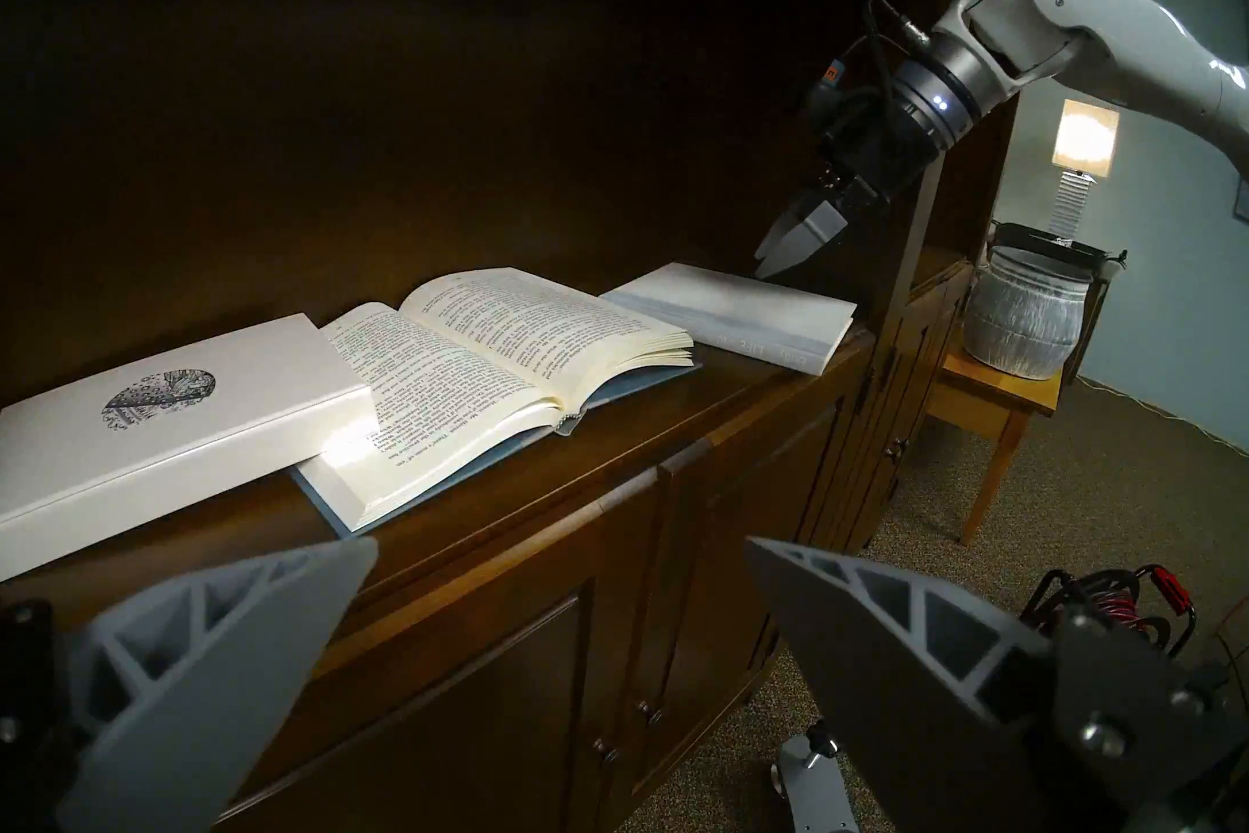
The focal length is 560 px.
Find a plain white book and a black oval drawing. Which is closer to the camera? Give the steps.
Plain white book: pixel (101, 454), depth ≈ 28.0 cm
Black oval drawing: pixel (168, 391), depth ≈ 34.0 cm
Compare the depths: 28.0 < 34.0
Closer: plain white book
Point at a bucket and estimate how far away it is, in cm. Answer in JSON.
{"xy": [1026, 311], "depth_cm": 117.4}
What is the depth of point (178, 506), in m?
0.292
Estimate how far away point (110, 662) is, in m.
0.064
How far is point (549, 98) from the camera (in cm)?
56.1
